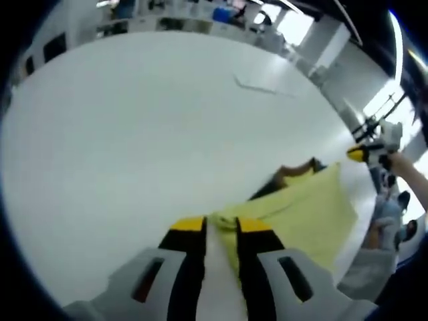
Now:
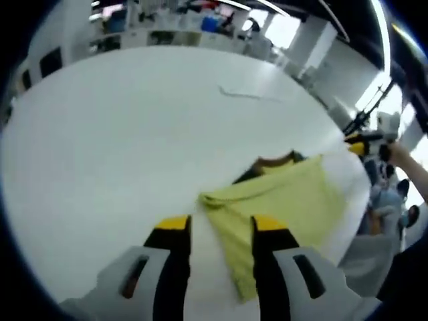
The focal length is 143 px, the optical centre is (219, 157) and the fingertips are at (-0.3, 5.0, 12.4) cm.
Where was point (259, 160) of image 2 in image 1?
[282, 168]
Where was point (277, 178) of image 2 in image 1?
[297, 189]
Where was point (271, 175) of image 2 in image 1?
[292, 186]
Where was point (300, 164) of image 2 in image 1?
[319, 174]
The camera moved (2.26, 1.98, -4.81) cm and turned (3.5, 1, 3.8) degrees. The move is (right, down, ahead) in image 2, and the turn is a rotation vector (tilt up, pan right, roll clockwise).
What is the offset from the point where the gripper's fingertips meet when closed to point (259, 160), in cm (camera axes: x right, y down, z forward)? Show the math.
Same point in image 1: (282, 168)
Lens distortion: too large to triangulate
Depth by eye ≈ 26.8 cm
Right of the camera ≈ 7.8 cm
Down from the camera ≈ 0.6 cm
Offset = (right, down, depth) - fingertips = (7.8, 0.6, 26.8) - (-0.3, 5.0, 12.4) = (8.1, -4.4, 14.4) cm
If I closed now, would that point be between the fingertips? no
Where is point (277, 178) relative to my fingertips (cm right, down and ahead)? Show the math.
Same point in image 1: (297, 189)
Lens distortion: too large to triangulate
Depth by eye ≈ 26.1 cm
Right of the camera ≈ 11.3 cm
Down from the camera ≈ 4.1 cm
Offset = (right, down, depth) - fingertips = (11.3, 4.1, 26.1) - (-0.3, 5.0, 12.4) = (11.6, -0.9, 13.7) cm
If I closed now, would that point be between the fingertips? no
